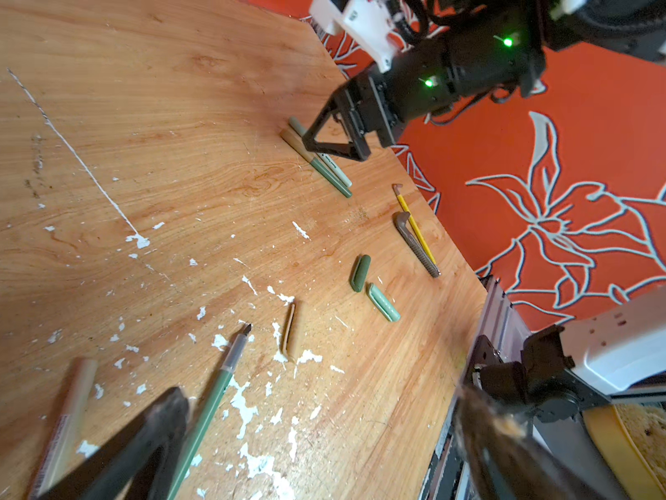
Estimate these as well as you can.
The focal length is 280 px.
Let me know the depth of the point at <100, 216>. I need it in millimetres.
It's roughly 222 mm from the lens.
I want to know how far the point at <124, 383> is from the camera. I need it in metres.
That's 0.193 m.
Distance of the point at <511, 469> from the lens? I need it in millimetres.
I'd estimate 70 mm.
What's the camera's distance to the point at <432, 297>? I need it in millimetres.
It's about 486 mm away.
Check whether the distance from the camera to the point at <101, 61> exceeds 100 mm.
Yep.
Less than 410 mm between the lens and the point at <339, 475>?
Yep.
